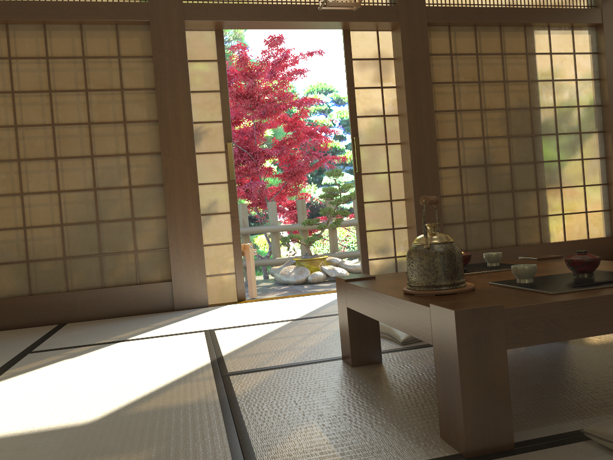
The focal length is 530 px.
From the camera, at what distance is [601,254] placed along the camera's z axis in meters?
5.00

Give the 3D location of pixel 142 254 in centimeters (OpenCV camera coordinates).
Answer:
(-127, 19, 410)

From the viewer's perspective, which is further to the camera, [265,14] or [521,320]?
[265,14]

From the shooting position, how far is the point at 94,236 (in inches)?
159

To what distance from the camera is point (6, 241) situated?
389 cm

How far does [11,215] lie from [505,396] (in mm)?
3759

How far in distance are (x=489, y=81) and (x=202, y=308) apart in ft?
10.5

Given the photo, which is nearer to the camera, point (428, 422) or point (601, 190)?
point (428, 422)

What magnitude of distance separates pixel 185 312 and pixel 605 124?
13.8 feet

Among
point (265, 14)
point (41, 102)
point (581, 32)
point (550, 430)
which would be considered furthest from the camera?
point (581, 32)

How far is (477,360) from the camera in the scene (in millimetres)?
1257

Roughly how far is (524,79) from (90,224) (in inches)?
157

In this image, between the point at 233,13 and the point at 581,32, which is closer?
the point at 233,13

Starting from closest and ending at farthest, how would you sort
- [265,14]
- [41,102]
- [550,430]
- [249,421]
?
[550,430] → [249,421] → [41,102] → [265,14]

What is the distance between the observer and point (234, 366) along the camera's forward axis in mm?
2255

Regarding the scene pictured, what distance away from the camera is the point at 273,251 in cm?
706

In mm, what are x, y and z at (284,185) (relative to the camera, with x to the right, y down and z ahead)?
(-315, -635, 7662)

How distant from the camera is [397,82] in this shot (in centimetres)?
466

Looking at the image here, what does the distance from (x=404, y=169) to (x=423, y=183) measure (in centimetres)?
22

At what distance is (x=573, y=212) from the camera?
4.98m

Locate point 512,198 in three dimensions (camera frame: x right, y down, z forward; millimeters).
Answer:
(1881, -287, 4843)

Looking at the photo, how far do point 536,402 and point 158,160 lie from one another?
3.33 meters

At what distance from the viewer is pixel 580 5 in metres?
5.02
